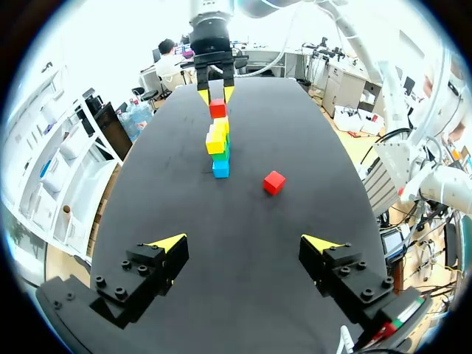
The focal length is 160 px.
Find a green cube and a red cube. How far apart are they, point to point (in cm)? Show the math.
Green cube: pixel (223, 156), depth ~ 31.2 cm
Red cube: pixel (274, 182), depth ~ 29.1 cm
Difference in the image plane ~ 11.2 cm
Depth difference = 31.2 - 29.1 = 2.1 cm
Total distance = sqrt(difference in the image plane**2 + depth difference**2) = sqrt(11.2**2 + 2.1**2) = 11.4 cm
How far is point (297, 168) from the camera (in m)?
0.344
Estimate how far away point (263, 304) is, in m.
0.187
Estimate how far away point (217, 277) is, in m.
0.218
